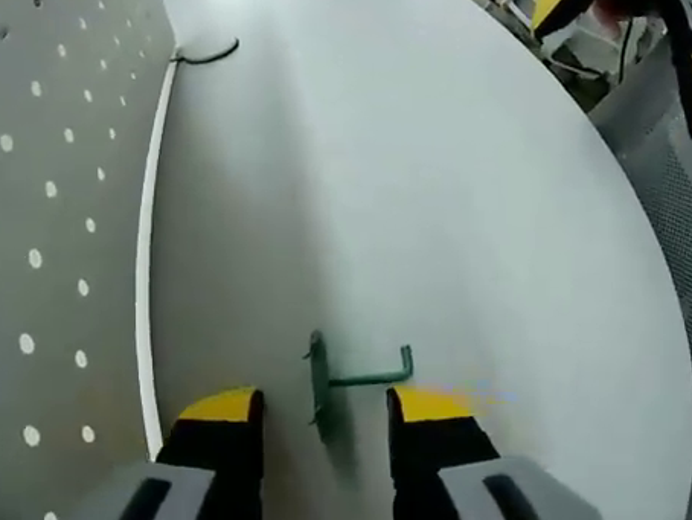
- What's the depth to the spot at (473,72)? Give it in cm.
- 21.9 cm
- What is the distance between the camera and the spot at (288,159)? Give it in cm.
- 17.1 cm
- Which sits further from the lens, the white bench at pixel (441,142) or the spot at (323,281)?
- The white bench at pixel (441,142)
